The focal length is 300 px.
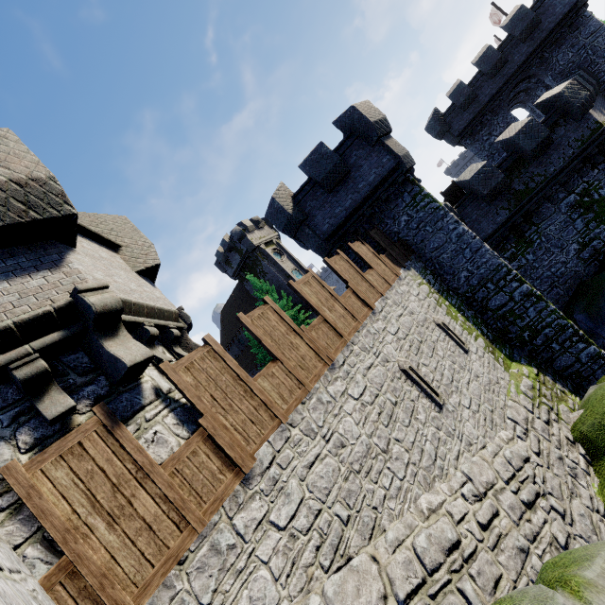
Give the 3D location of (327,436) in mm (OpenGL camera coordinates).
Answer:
(487, -2598, -5875)

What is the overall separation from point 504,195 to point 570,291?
6.72m

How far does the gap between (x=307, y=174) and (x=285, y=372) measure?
1104 cm

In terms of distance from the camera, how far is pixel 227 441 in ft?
15.7

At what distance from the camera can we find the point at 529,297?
13.1 meters

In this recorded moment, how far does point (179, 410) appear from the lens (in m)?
4.99

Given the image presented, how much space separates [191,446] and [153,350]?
2.05m

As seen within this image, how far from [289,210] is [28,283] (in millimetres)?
10881

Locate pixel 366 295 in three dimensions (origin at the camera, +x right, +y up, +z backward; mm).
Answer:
(2027, 225, -9609)

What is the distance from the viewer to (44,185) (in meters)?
4.71

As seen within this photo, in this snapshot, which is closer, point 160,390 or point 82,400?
point 82,400

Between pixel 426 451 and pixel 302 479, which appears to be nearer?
pixel 302 479

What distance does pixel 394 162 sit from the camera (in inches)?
527

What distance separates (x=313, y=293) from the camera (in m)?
8.29

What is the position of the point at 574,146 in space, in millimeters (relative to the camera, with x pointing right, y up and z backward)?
(14810, 8526, -16484)

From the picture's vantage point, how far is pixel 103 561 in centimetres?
342

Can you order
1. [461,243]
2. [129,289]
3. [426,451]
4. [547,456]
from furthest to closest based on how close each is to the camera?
[461,243], [547,456], [426,451], [129,289]

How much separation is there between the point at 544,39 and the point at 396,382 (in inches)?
1136

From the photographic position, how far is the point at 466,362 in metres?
10.4

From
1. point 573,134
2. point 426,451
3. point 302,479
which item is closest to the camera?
point 302,479

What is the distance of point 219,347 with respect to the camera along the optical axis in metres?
5.75

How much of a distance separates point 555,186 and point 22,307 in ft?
76.6

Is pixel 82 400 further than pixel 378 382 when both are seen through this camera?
No
